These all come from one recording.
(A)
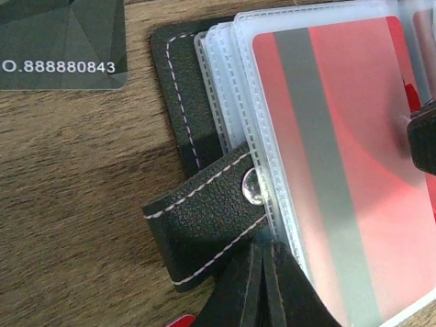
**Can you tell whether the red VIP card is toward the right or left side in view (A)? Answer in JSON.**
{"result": "right"}

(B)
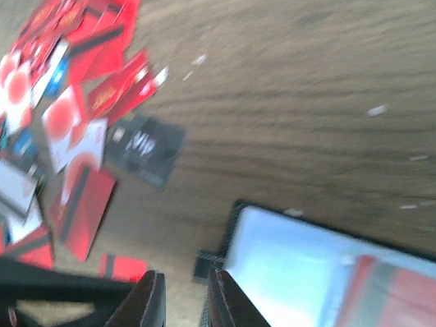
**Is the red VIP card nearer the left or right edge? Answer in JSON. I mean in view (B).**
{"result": "left"}

